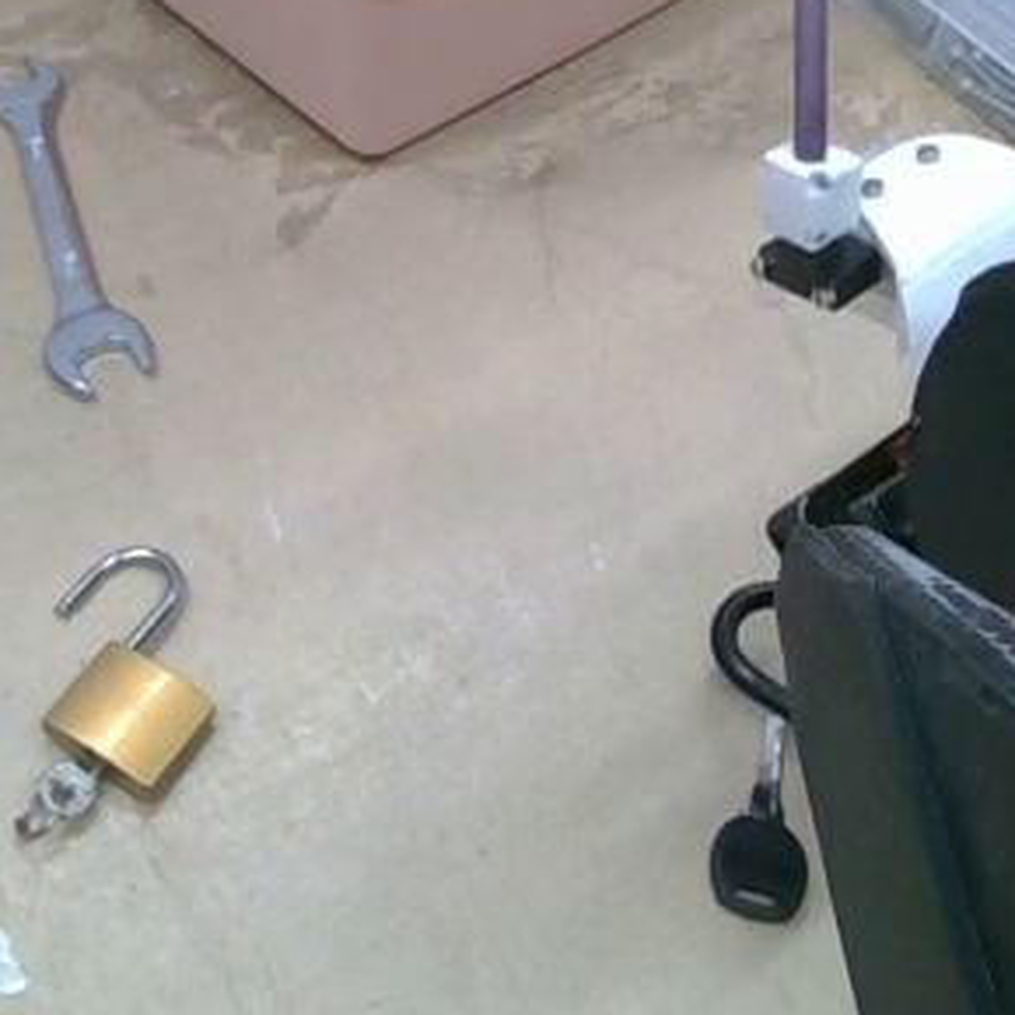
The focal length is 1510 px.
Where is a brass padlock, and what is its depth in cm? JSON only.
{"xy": [134, 712], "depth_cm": 41.0}
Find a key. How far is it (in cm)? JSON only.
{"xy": [761, 859], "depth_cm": 40.9}
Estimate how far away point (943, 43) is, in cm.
64.7
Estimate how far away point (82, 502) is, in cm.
47.0
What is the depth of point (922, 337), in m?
0.328
